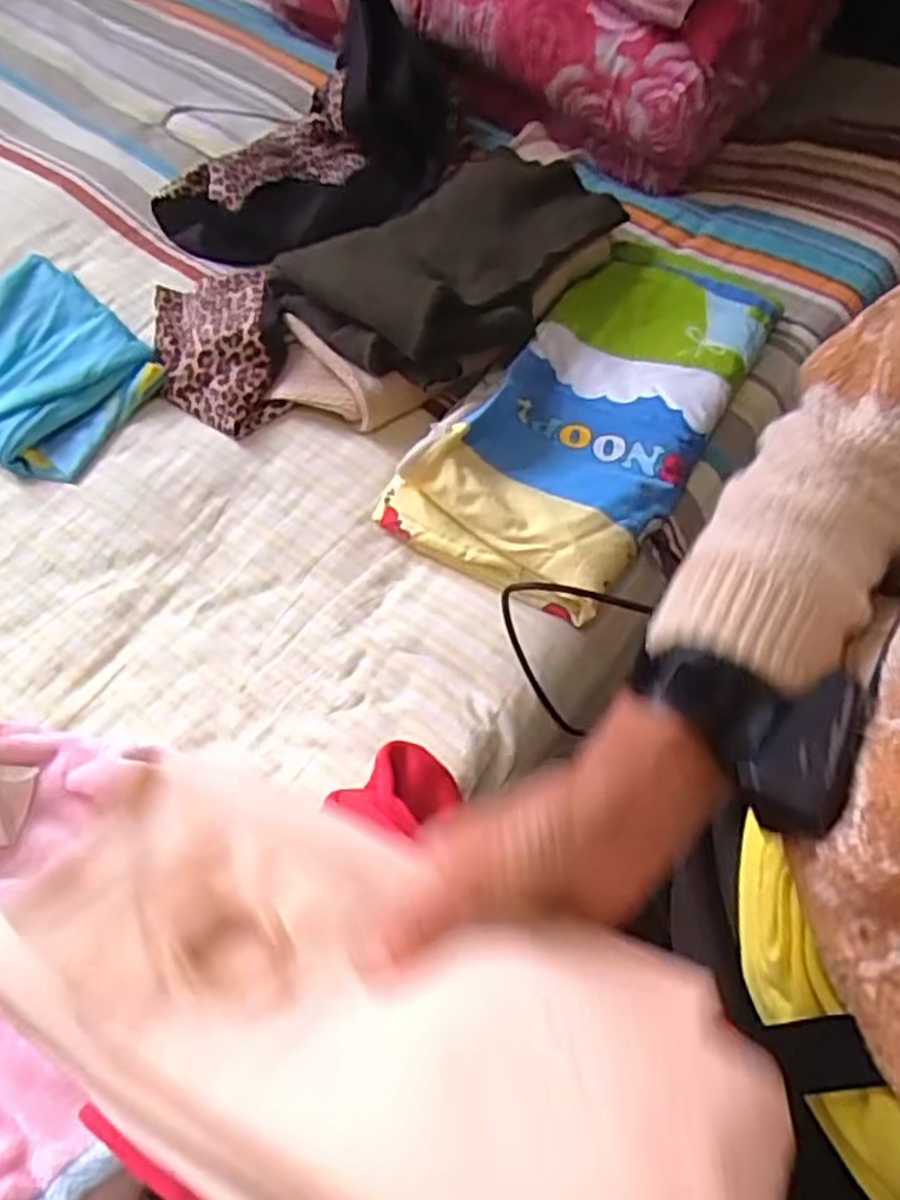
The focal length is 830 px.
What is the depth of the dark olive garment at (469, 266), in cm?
74.4
